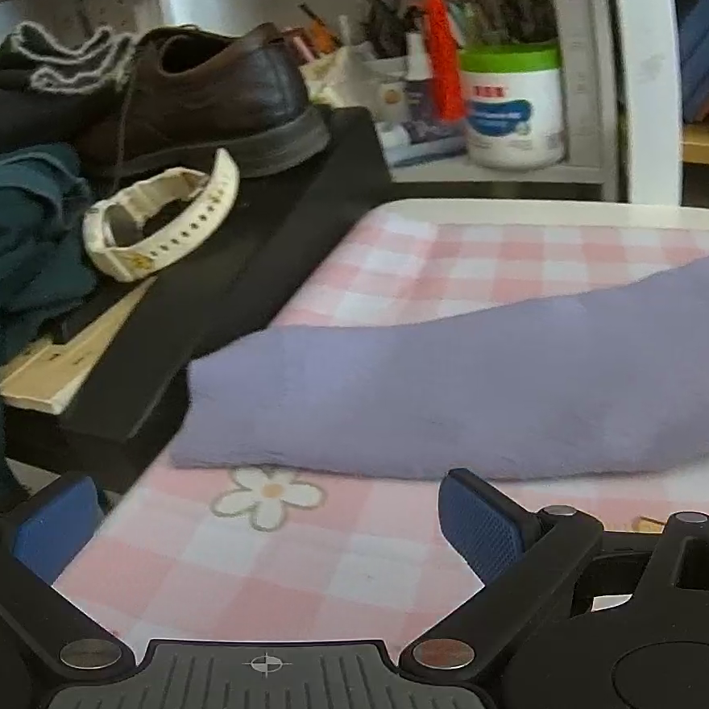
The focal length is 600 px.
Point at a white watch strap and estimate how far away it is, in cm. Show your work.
Location: (211, 196)
Opposite edges: (89, 256), (239, 181)
Size in the image = √((239 - 89)² + (256 - 181)²) = 168 px
Real size ≈ 9.5 cm
Depth = focal length · real size / size in the image = 600 · 9.5 / 168 = 33.9 cm
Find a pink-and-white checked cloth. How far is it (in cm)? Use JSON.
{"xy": [247, 552], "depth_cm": 18.6}
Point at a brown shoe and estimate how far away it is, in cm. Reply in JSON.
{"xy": [202, 93], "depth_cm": 35.5}
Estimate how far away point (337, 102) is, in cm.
49.2
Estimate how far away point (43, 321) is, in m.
0.32
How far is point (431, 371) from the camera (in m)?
0.24
